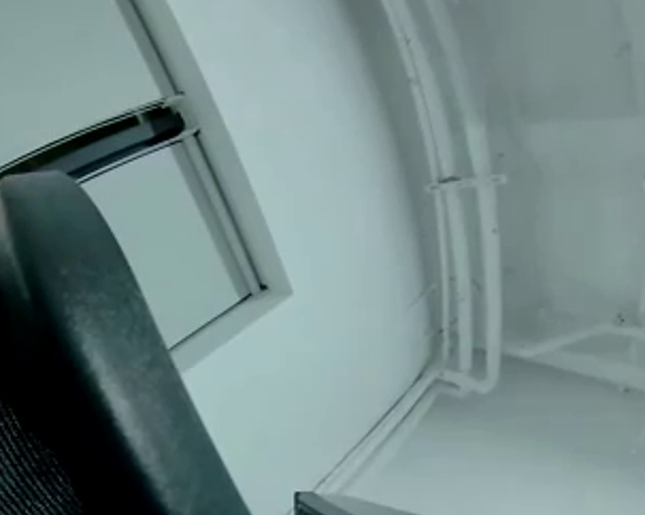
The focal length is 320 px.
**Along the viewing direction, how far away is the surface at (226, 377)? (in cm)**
about 102.8 cm

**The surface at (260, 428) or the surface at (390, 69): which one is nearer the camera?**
the surface at (260, 428)

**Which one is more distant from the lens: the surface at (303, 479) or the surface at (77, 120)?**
the surface at (303, 479)

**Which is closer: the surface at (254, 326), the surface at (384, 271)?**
the surface at (254, 326)

